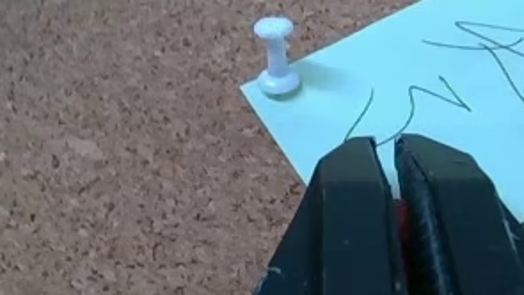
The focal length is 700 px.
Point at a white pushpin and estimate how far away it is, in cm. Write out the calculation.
Position in the image: (277, 55)
Edge pixels: (273, 16), (279, 97)
Size in the image = √((279 - 273)² + (97 - 16)²) = 81 px
True size ≈ 1.5 cm
Depth = focal length × true size / size in the image = 700 × 1.5 / 81 = 13.0 cm
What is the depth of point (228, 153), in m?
0.119
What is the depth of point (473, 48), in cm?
13.0
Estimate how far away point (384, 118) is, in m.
0.121
